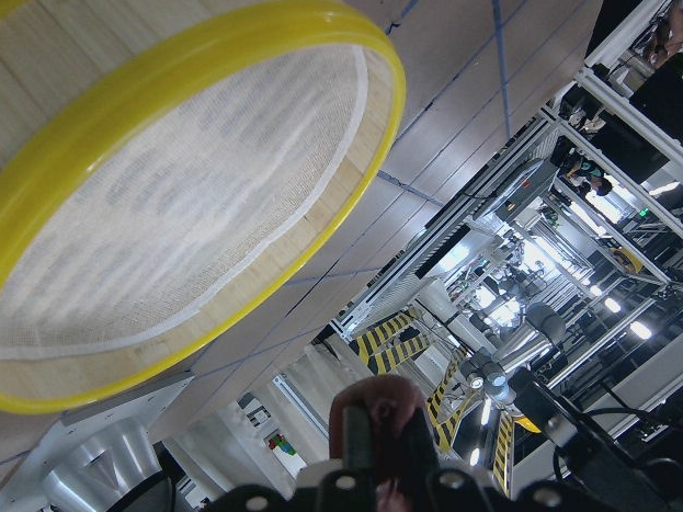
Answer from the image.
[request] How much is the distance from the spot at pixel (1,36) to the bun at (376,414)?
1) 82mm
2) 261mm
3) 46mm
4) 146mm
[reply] 4) 146mm
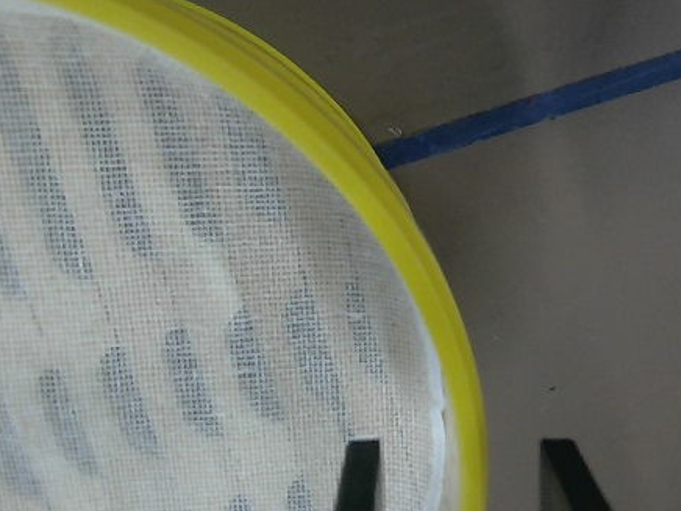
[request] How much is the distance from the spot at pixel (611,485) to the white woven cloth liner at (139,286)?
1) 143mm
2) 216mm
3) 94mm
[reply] 2) 216mm
